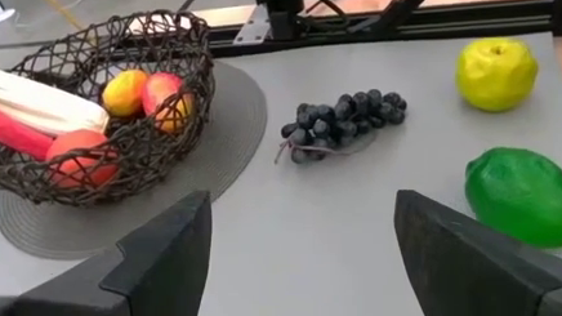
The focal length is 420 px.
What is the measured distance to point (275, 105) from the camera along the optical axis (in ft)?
1.748

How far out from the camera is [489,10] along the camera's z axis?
0.559 metres

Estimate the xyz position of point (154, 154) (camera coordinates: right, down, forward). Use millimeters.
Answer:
(-131, -4, 423)

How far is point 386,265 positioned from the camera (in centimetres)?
34.8

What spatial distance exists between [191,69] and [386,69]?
25.9 cm

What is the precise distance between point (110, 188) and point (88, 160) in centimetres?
6.2

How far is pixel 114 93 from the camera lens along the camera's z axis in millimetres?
537

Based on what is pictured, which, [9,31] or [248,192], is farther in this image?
[9,31]

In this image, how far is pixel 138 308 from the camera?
62 mm

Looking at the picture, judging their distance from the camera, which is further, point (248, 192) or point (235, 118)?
point (235, 118)

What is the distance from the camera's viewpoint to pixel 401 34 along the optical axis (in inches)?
22.32

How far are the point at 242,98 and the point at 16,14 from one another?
4563mm

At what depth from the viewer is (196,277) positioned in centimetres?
9.1

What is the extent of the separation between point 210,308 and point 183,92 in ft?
0.663

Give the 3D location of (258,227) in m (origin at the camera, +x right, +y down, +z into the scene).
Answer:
(-0.023, 0.066, 0.404)

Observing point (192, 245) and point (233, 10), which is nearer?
point (192, 245)

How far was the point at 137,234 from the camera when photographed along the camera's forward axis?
0.258 feet

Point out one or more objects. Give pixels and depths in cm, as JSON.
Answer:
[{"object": "round dark mat", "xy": [233, 142], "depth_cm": 49.8}]
